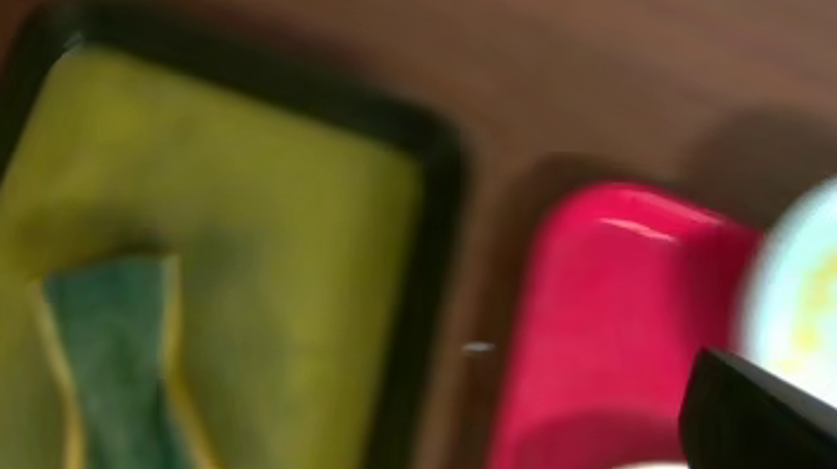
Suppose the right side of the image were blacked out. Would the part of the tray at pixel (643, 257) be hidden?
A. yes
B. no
A. yes
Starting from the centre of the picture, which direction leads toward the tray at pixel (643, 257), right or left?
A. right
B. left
A. right
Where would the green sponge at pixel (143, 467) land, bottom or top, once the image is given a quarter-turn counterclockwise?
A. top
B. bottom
B. bottom
